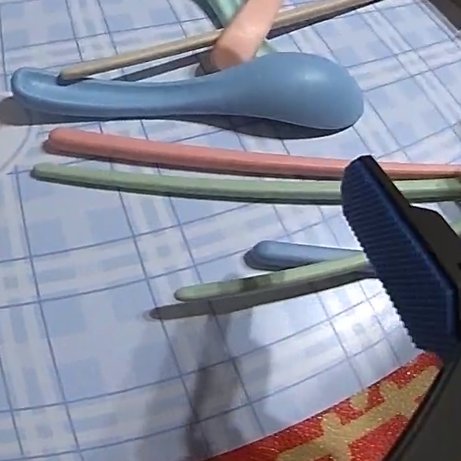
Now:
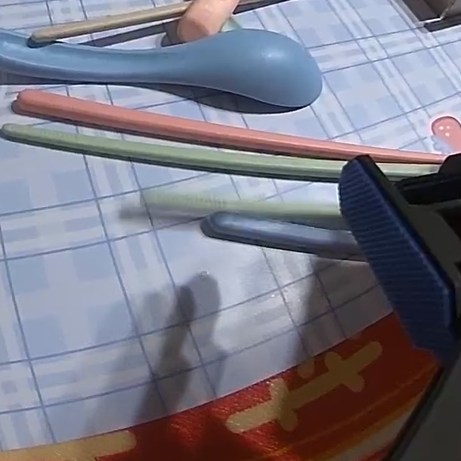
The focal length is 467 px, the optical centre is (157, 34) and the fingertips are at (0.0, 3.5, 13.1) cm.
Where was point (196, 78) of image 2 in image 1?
[233, 107]
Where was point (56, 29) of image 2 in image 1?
[85, 66]
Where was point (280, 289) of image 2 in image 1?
[329, 319]
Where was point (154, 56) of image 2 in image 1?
[188, 87]
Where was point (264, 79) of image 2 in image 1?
[303, 103]
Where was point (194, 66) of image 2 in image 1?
[230, 94]
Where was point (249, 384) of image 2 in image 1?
[300, 420]
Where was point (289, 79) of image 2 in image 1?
[329, 101]
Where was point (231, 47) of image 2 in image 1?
[267, 73]
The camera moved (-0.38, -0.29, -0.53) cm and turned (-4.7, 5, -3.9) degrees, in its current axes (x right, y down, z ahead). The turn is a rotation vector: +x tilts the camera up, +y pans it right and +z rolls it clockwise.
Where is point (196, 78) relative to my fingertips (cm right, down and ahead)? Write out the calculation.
In image 1: (233, 107)
Lens distortion: small
Corrected for the turn = (233, 107) rotated by (4.7, -5, 3.9) degrees = (187, 71)
Parallax in x = 187 - 196 = -9 px, too small to triangulate
Estimated depth ~ 18.9 cm
Right of the camera = (x - centre x) * depth / focal length = (196 - 157) * 18.9 / 467 = 1.6 cm
Down from the camera = (y - centre y) * depth / focal length = (78 - 34) * 18.9 / 467 = 1.8 cm
Offset = (right, down, depth) - fingertips = (1.6, 1.8, 18.9) - (0.0, 3.5, 13.1) = (1.6, -1.7, 5.8) cm
If I closed now, would that point be between the fingertips? no
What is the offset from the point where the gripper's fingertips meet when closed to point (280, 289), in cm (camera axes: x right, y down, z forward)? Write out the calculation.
In image 1: (329, 319)
Lens distortion: too large to triangulate
Estimated depth ~ 14.0 cm
Right of the camera ~ 4.2 cm
Down from the camera ~ 8.8 cm
Offset = (right, down, depth) - fingertips = (4.2, 8.8, 14.0) - (0.0, 3.5, 13.1) = (4.2, 5.3, 0.9) cm
If I closed now, would that point be between the fingertips? no
